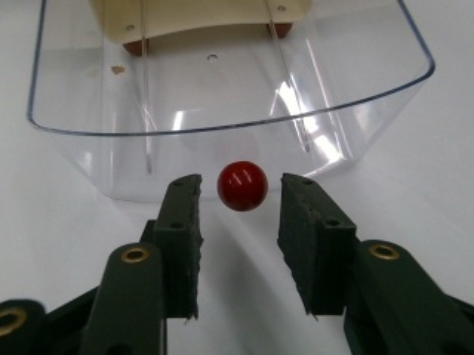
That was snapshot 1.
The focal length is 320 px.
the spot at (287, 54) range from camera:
8.0 inches
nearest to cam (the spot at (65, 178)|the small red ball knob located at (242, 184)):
The small red ball knob located at (242, 184)
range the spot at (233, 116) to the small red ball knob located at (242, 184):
3.4 inches
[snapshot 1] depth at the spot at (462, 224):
5.3 inches
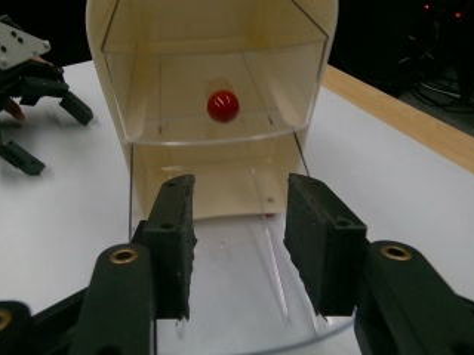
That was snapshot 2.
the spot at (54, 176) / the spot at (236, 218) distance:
7.7 inches
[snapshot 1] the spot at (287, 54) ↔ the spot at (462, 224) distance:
5.2 inches
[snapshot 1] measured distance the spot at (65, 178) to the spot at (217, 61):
4.4 inches
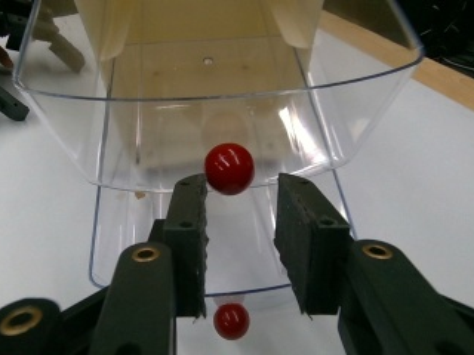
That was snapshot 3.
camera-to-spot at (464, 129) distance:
12.0 inches
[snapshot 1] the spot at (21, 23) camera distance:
9.3 inches
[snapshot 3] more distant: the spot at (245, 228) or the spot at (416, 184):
The spot at (416, 184)
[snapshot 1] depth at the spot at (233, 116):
6.8 inches
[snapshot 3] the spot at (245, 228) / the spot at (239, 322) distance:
3.3 inches
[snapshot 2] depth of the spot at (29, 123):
15.1 inches
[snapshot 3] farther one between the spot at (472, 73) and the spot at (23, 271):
The spot at (472, 73)
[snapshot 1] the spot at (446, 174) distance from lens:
5.9 inches
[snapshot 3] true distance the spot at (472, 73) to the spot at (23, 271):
84.4 inches
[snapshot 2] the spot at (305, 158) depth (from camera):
14.1 inches
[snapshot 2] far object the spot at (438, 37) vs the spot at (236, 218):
The spot at (438, 37)
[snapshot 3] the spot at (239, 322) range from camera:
5.7 inches
